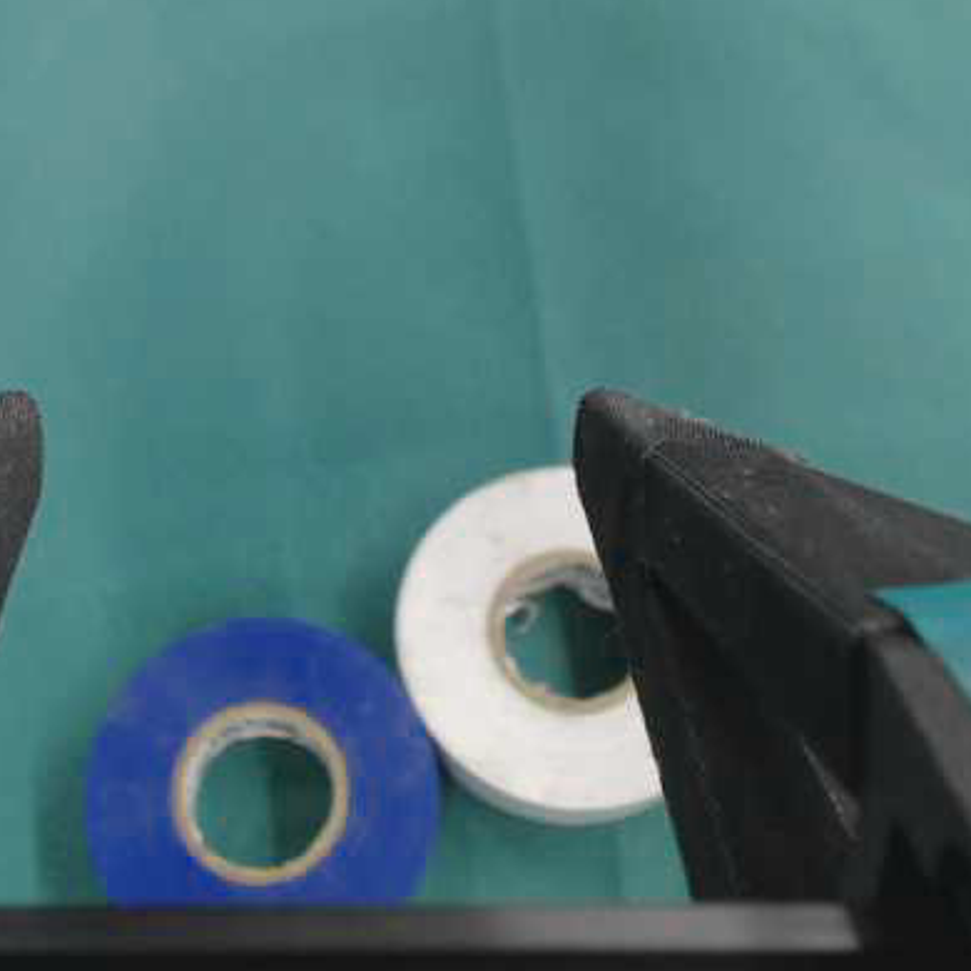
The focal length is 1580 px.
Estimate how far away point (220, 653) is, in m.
0.347
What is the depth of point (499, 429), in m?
0.386
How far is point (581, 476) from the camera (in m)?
0.165
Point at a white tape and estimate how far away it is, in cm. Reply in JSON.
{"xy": [551, 758], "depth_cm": 33.4}
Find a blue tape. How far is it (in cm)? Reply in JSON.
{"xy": [302, 666], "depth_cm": 34.5}
